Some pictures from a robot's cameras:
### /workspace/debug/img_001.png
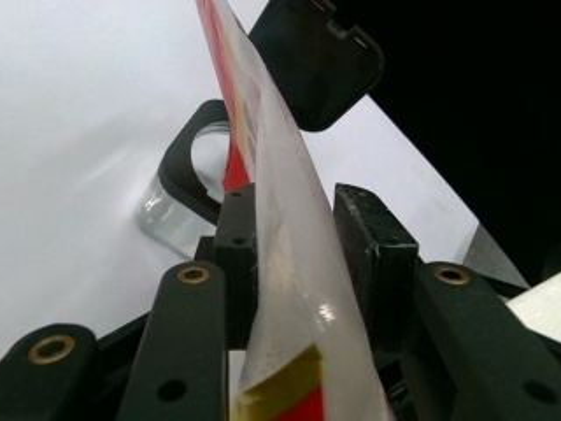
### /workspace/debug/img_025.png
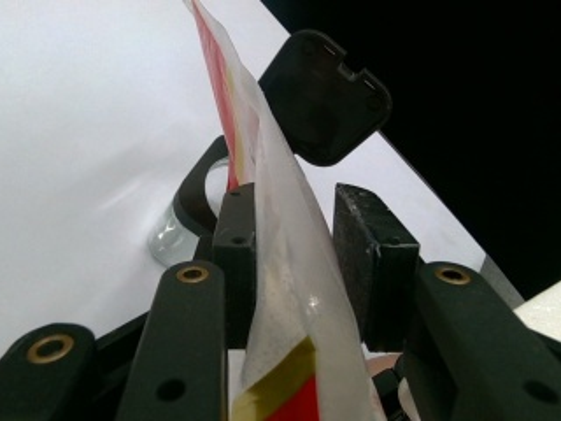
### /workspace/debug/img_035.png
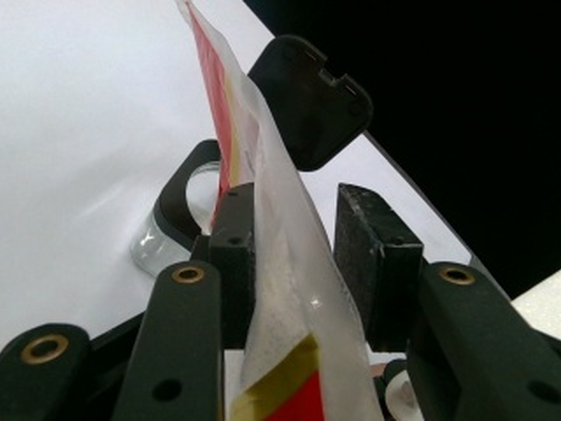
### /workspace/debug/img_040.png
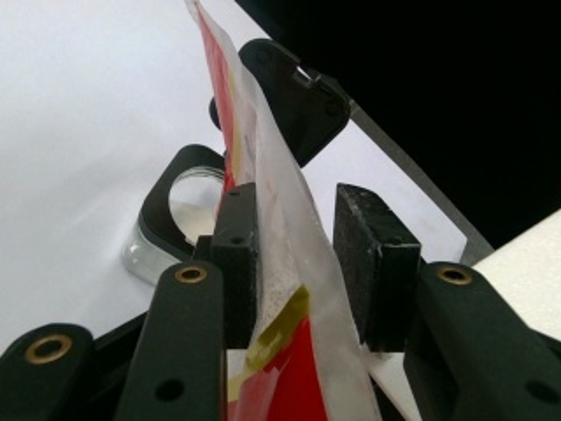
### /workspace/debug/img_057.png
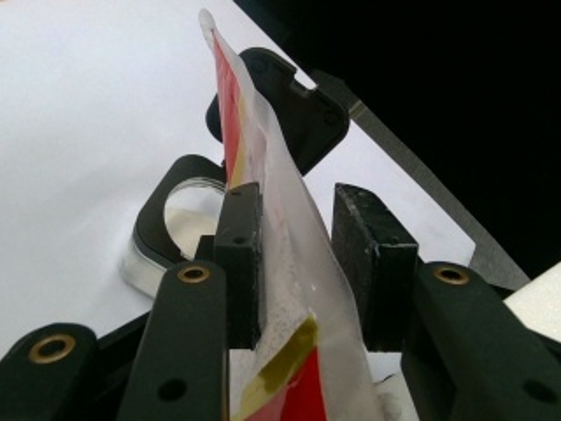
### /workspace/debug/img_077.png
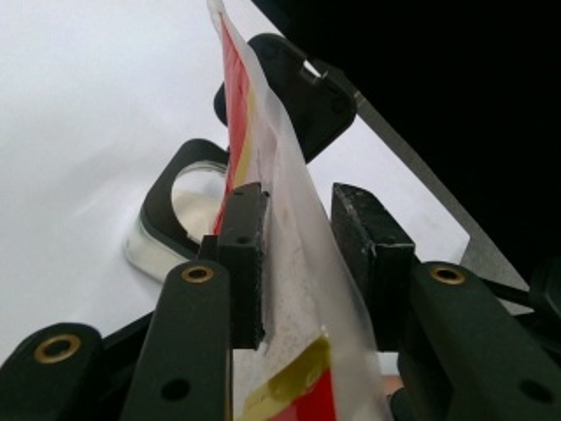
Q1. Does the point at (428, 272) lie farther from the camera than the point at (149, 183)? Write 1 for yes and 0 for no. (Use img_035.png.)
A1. 0

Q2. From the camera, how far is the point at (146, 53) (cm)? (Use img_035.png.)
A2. approx. 35.3 centimetres

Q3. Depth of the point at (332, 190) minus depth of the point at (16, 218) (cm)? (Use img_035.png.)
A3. approx. 16.8 centimetres

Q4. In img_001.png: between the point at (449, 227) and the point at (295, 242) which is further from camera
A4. the point at (449, 227)

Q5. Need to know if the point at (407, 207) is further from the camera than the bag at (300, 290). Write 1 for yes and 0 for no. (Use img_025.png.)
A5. 1

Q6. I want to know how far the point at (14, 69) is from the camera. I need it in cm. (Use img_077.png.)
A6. approx. 28.2 centimetres

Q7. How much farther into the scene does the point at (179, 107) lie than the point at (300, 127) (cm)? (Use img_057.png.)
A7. approx. 13.9 centimetres

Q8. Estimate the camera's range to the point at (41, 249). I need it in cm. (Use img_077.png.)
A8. approx. 24.6 centimetres

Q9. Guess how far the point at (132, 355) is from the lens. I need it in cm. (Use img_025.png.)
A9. approx. 7.0 centimetres

